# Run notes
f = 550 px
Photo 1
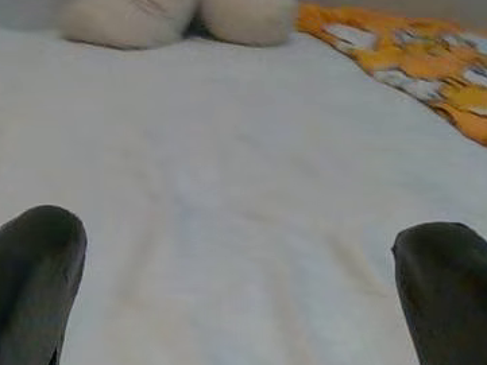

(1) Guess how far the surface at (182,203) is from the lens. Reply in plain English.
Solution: Looks like 0.515 meters.
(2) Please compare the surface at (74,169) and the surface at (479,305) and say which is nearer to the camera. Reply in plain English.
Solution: the surface at (479,305)
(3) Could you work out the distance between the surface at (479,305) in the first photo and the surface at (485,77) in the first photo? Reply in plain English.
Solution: Estimated: 0.999 meters.
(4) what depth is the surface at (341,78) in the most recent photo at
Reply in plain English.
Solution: About 0.939 meters.
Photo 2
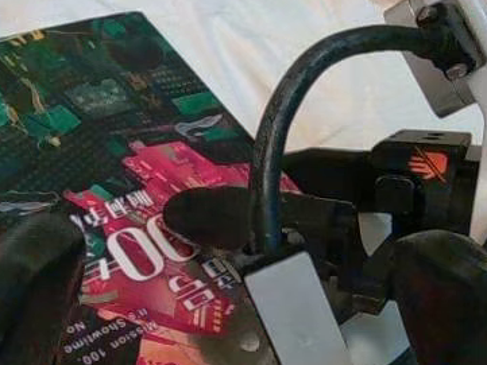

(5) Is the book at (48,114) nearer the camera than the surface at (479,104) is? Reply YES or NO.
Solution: NO
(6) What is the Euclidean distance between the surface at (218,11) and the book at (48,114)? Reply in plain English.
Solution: Roughly 0.150 meters.
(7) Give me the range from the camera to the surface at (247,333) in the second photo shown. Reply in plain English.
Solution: The surface at (247,333) in the second photo shown sits about 0.200 meters away.
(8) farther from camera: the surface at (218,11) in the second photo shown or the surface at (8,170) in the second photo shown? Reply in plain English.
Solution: I'd go with the surface at (218,11) in the second photo shown.
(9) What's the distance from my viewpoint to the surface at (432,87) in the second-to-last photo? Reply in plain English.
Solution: Roughly 0.921 meters.
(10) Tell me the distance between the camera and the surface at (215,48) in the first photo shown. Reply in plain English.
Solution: The camera is 1.028 meters from the surface at (215,48) in the first photo shown.
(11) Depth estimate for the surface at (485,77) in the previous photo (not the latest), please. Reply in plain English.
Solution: Approximately 0.979 meters.
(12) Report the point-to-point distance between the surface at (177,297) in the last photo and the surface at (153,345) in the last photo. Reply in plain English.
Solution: Best guess: 0.021 meters.
